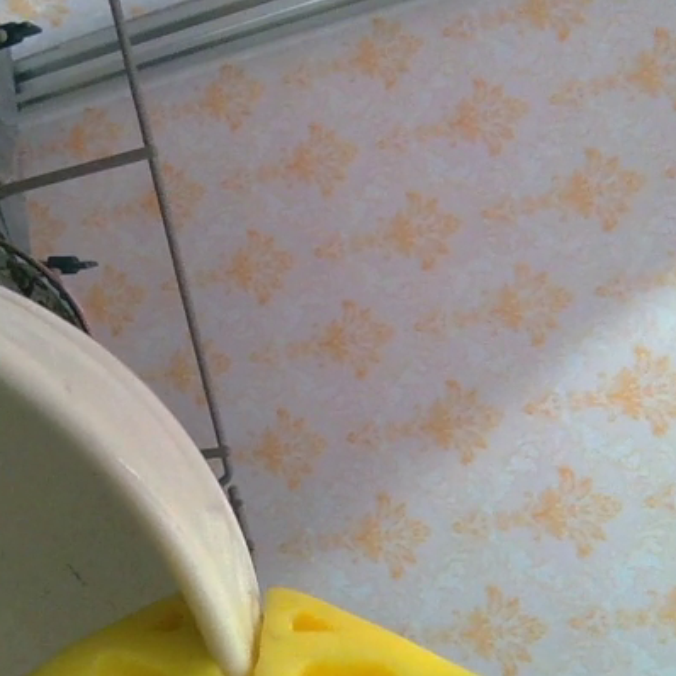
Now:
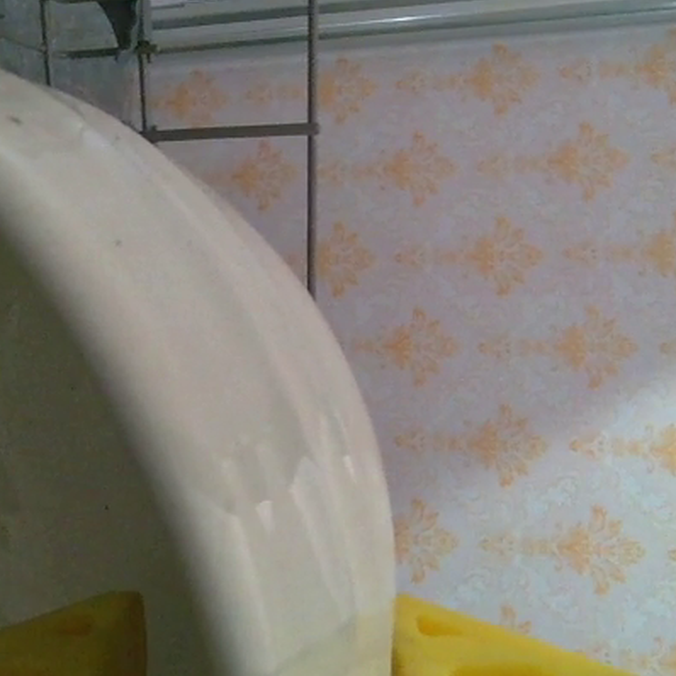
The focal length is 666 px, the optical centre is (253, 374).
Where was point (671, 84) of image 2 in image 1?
[557, 21]
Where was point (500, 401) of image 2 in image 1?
[445, 378]
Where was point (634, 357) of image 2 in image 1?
[572, 306]
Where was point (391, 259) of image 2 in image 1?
[311, 255]
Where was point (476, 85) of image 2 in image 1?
[362, 64]
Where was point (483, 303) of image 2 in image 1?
[410, 281]
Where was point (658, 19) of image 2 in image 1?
out of view
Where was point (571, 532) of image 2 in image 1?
[542, 498]
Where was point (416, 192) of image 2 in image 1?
[323, 183]
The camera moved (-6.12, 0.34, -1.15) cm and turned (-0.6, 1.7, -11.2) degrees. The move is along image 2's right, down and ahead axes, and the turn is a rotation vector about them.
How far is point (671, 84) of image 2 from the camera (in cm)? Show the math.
Match in image 1: (557, 21)
Lens distortion: small
With the camera's turn undone = (557, 21) rotated by (0.6, -1.7, 11.2) degrees = (597, 81)
Parallax in x = 597 - 671 = -74 px
Pixels from centre = 597 - 253 = 344 px
Depth = (focal length * move right - pixels from centre * move ahead) / parallax = (666 * (-6.12) - 344 * (-1.15)) / (-74) = (-4075.92 - (-395.6)) / (-74) = -3680.32 / (-74) = 49.7 cm
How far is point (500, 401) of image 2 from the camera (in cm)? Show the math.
Match in image 1: (445, 378)
Lens distortion: small
With the camera's turn undone = (445, 378) rotated by (0.6, -1.7, 11.2) degrees = (420, 406)
Parallax in x = 420 - 500 = -80 px
Pixels from centre = 420 - 253 = 167 px
Depth = (focal length * move right - pixels from centre * move ahead) / parallax = (666 * (-6.12) - 167 * (-1.15)) / (-80) = (-4075.92 - (-192.05)) / (-80) = -3883.87 / (-80) = 48.5 cm
